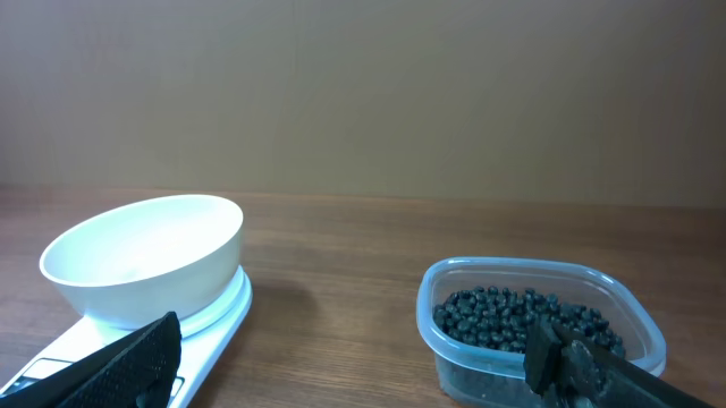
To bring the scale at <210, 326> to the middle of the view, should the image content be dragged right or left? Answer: right
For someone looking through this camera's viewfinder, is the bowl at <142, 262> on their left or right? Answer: left
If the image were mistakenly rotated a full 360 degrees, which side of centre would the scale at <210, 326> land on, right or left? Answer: left
